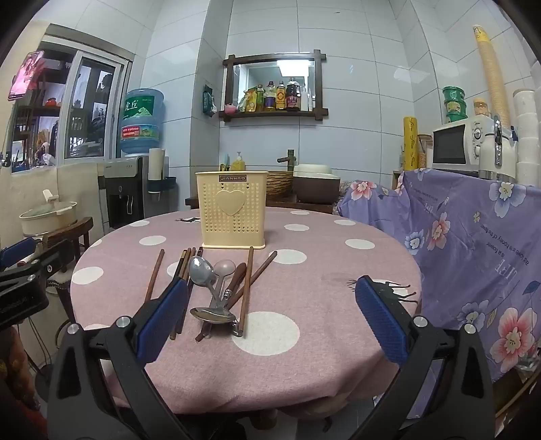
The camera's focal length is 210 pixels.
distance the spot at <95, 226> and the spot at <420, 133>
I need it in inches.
86.1 inches
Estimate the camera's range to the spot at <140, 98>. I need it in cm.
83.9 centimeters
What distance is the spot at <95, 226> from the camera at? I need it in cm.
90.3 centimeters
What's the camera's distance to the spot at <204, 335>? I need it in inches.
7.1 inches
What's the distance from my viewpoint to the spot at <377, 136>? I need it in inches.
49.0 inches
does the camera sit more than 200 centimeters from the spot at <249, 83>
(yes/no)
no
